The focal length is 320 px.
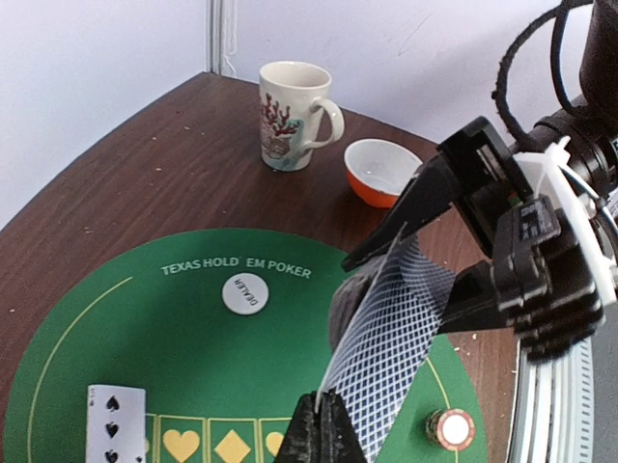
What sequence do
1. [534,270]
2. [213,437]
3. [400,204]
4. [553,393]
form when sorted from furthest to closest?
[553,393] → [213,437] → [400,204] → [534,270]

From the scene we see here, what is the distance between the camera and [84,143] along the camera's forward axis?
0.427m

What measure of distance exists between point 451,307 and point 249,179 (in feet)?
1.140

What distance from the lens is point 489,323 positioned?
14.3 cm

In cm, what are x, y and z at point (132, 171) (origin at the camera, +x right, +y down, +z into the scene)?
(-27.2, -10.3, 41.7)

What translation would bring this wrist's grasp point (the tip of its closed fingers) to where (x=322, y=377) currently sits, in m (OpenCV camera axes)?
(0.003, 0.075, 0.193)

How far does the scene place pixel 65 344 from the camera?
0.823 feet

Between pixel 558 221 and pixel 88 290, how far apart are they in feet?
1.283

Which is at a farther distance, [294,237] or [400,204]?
[294,237]

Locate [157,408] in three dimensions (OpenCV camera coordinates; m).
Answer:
(-0.143, 0.149, 0.240)

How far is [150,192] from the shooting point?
1.304 ft

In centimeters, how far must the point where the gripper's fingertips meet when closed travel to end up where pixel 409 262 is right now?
9.0

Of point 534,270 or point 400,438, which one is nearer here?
point 534,270

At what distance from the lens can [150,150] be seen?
17.68 inches

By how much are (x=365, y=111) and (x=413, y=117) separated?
10.5 cm

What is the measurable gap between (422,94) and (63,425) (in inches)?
29.24

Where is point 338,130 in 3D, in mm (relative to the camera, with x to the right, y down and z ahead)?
(24, -131, 370)

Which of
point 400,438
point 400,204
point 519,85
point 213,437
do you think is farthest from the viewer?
point 519,85

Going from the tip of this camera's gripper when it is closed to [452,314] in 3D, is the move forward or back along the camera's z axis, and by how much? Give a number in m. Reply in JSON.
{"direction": "forward", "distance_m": 0.058}

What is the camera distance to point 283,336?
0.307 meters

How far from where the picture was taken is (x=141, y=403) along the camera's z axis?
0.238 metres

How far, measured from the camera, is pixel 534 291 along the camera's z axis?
6.2 centimetres

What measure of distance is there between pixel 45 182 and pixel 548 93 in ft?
2.888

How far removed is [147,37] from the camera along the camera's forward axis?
0.450m

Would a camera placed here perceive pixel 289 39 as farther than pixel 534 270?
Yes

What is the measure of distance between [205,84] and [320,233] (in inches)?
17.85

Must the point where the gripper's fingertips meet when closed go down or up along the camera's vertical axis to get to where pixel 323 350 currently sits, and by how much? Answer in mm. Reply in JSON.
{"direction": "down", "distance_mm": 54}
